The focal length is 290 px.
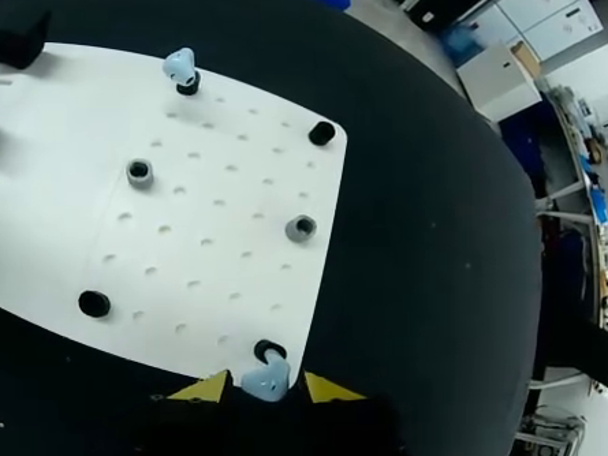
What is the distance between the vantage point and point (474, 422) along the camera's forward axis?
199mm

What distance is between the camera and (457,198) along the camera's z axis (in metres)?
0.233

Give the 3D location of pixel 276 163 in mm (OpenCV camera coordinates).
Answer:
(-14, -35, 150)

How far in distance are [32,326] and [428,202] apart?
264mm

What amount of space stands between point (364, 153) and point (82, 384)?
0.213 metres

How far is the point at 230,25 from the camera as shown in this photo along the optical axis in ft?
0.574

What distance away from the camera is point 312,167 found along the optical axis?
159mm

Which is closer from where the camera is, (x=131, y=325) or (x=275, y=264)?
(x=131, y=325)

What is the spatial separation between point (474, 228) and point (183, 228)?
0.244 meters

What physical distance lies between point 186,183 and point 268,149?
4.8 centimetres

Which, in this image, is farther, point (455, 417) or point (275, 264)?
point (455, 417)

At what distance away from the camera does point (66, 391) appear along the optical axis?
83 millimetres

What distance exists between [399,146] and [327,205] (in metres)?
0.097

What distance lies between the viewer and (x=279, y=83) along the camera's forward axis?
176 mm

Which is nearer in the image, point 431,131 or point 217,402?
point 217,402

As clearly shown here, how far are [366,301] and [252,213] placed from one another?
0.275 feet

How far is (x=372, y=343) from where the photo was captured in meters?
0.159

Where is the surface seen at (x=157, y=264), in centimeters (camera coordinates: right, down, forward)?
(-6.3, 1.5, 11.3)

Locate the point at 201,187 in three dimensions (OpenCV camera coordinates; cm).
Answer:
(-4.8, -2.0, 13.0)

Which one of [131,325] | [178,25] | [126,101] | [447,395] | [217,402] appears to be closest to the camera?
[217,402]

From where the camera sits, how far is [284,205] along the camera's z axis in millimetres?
146

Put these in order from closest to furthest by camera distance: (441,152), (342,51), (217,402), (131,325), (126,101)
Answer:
1. (217,402)
2. (131,325)
3. (126,101)
4. (342,51)
5. (441,152)

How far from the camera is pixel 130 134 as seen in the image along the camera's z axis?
0.120m
